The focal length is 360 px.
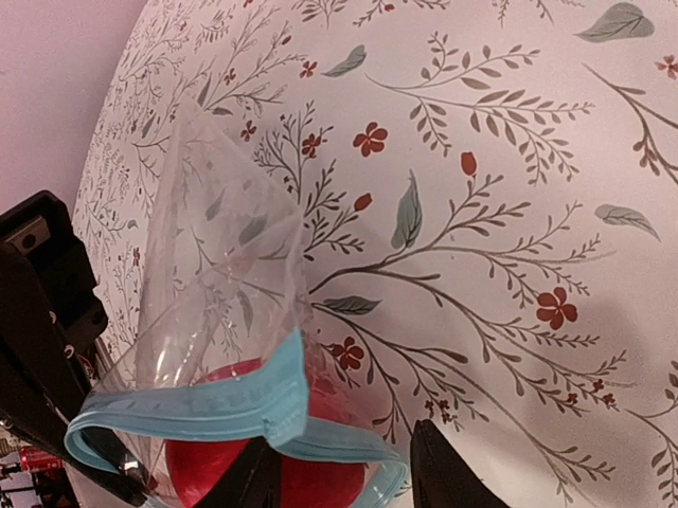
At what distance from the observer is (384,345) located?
0.144m

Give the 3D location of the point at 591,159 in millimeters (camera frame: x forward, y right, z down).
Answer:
(101, 87, -32)

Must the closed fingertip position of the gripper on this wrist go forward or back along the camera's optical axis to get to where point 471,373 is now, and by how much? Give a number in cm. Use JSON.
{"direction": "forward", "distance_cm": 2.8}

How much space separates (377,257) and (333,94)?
8.9cm

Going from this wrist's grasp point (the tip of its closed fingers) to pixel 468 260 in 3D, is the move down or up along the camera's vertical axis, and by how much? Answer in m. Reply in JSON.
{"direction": "up", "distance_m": 0.049}

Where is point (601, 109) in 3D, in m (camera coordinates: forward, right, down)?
(0.099, 0.093, -0.051)

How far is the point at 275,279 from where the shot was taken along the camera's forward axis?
0.179m

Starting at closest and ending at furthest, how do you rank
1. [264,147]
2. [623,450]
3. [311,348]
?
[623,450] → [311,348] → [264,147]

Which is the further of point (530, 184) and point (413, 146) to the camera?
point (413, 146)

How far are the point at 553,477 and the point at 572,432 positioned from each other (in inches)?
0.75

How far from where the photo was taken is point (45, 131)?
0.453 m

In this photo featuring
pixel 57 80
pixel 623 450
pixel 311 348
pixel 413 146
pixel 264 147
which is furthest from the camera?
pixel 57 80

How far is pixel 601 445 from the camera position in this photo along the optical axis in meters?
0.089

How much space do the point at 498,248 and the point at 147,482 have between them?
0.440ft

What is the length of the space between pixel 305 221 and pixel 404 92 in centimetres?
7.7

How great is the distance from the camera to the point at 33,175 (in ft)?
1.514

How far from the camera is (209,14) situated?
0.279 meters

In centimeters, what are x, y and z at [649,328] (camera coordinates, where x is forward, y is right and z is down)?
(8.5, 10.0, 2.5)

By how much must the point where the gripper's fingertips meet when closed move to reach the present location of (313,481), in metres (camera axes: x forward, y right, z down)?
(0.005, -0.010, 0.020)

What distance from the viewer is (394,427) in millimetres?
137

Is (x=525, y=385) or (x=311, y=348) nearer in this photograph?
(x=525, y=385)

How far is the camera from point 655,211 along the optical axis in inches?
3.42

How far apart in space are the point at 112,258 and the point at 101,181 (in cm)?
14.1

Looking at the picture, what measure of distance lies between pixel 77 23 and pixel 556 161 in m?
0.709

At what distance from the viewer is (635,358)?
0.087 metres

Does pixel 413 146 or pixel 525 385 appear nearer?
pixel 525 385

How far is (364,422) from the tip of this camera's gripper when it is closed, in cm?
5.7
